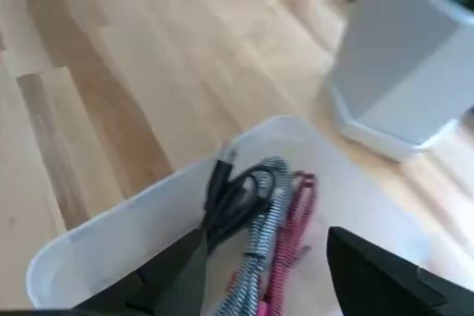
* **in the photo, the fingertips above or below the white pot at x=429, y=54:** Below
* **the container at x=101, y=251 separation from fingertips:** 16 centimetres
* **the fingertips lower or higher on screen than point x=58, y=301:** Higher
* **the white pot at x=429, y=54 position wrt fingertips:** Right: 11 centimetres, up: 6 centimetres, forward: 13 centimetres
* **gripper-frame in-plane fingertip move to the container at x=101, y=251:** Left: 11 centimetres, down: 7 centimetres
